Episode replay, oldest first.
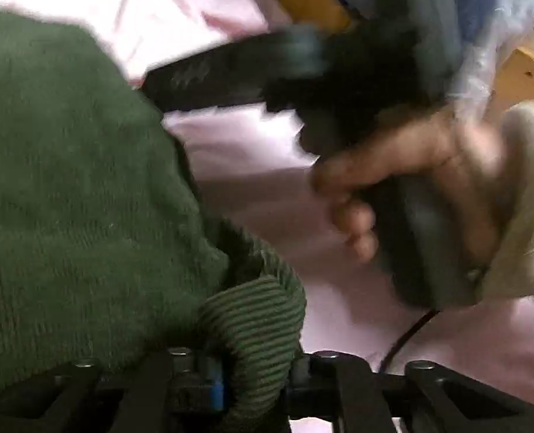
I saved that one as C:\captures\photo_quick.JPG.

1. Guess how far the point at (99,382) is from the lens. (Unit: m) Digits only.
0.088
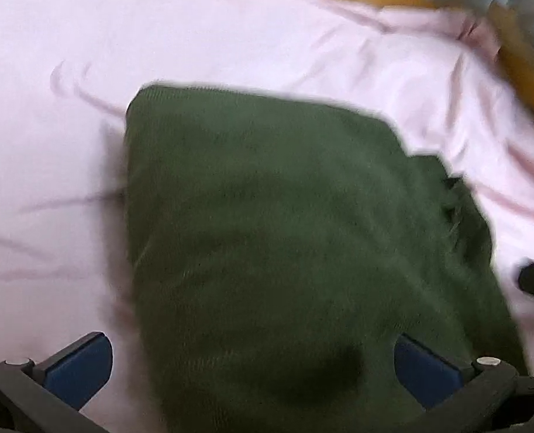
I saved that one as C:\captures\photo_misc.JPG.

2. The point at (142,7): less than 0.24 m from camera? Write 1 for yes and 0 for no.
0
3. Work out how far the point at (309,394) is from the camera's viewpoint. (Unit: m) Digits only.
0.157
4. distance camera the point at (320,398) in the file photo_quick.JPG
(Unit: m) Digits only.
0.104
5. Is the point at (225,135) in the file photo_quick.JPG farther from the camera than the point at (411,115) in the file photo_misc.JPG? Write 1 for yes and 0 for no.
0
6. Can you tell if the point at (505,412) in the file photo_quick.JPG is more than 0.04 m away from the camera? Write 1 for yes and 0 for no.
1
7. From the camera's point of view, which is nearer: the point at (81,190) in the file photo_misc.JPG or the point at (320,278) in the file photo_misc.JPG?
point at (320,278) in the file photo_misc.JPG
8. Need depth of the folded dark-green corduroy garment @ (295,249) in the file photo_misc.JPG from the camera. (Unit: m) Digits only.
0.197
